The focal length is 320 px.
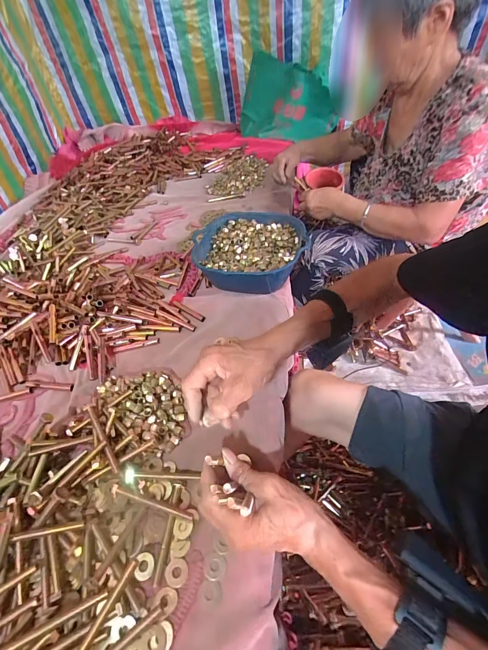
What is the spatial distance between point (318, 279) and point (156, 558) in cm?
64.5

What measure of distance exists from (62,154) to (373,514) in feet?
5.17

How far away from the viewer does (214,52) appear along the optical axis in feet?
3.87

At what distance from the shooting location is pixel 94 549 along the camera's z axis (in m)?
0.36

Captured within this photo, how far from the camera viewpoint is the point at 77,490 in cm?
41.2

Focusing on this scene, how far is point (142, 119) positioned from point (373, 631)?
1628mm

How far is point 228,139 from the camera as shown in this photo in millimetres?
1251

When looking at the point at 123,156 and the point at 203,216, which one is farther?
the point at 123,156

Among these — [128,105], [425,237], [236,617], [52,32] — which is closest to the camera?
[236,617]

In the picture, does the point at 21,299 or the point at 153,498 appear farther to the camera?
the point at 21,299

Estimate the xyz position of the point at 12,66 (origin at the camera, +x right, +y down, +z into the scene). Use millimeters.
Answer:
(-760, -847, 1018)

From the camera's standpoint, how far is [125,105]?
1259 mm

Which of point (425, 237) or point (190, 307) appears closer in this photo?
point (190, 307)

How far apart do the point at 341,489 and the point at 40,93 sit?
158.1cm

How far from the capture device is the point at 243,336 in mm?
580

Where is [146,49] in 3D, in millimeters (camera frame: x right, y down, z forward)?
(-340, -960, 1087)

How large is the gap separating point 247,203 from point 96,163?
0.61 metres

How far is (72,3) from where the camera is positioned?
0.99 metres

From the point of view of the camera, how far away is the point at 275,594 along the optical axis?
33.6 cm

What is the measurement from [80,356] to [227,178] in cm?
74.2

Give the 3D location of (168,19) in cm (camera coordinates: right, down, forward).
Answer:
(-25.1, -101.6, 103.8)

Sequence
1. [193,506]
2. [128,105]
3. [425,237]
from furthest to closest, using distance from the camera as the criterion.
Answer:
[128,105] → [425,237] → [193,506]

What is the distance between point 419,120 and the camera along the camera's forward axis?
0.70 m
